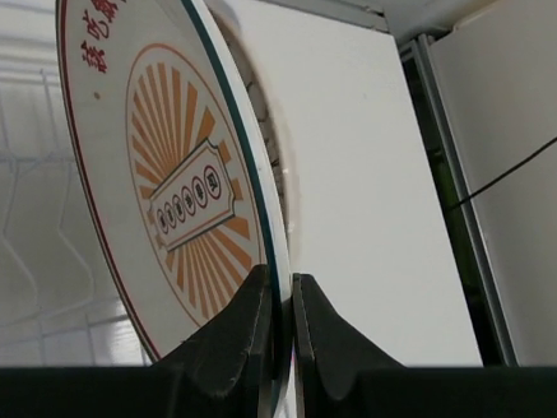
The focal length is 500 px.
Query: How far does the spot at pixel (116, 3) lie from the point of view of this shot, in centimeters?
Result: 18.2
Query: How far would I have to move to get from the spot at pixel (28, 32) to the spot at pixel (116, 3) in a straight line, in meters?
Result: 0.217
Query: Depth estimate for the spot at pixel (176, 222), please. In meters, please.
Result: 0.201
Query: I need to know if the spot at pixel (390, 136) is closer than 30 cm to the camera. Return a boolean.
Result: False
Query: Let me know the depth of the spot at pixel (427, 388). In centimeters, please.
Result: 3.3
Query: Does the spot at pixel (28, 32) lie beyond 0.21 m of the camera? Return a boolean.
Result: True
